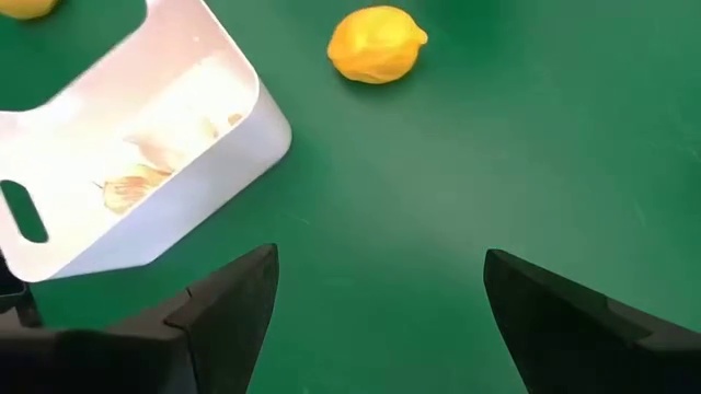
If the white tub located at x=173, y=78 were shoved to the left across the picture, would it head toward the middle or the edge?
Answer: the edge
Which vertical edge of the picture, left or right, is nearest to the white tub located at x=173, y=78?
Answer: left
